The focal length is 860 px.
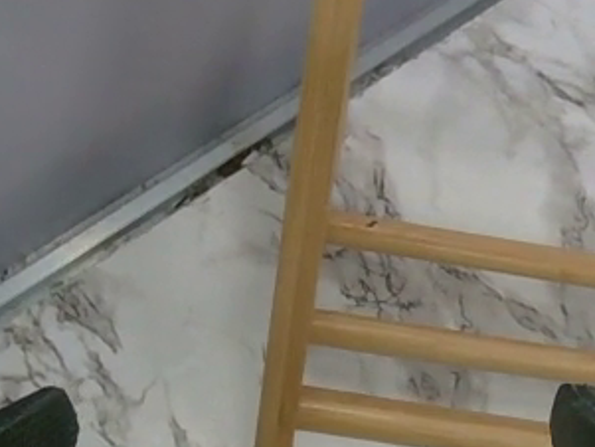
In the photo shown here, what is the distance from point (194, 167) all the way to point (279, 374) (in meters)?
0.210

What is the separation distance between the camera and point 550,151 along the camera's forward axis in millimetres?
440

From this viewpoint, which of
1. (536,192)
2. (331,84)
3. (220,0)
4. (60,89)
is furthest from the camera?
(536,192)

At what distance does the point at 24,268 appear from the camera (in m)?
0.406

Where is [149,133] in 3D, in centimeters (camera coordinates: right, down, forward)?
(-7.1, -4.2, 42.3)

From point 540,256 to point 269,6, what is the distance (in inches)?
6.82

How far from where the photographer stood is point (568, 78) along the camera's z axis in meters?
0.462

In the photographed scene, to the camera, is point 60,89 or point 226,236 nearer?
point 60,89

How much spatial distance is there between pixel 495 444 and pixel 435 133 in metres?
0.204

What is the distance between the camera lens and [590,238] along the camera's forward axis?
1.370 feet

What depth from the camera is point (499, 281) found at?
405 millimetres

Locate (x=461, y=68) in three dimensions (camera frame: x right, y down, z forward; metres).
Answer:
(0.088, -0.082, 0.462)

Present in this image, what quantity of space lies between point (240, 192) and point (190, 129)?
0.141 ft

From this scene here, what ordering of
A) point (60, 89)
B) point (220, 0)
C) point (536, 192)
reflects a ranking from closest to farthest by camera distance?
point (60, 89) → point (220, 0) → point (536, 192)

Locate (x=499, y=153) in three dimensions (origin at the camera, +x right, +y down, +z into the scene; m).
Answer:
(0.104, -0.036, 0.438)

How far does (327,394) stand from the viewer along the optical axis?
11.08 inches

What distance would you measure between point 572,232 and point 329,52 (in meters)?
0.245

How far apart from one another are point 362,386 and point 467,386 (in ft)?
0.157

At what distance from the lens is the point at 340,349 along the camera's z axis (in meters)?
0.351

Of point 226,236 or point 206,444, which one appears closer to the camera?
point 206,444

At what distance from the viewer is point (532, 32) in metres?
0.475

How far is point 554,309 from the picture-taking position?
15.72 inches

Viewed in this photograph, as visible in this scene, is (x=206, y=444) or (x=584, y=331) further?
(x=584, y=331)
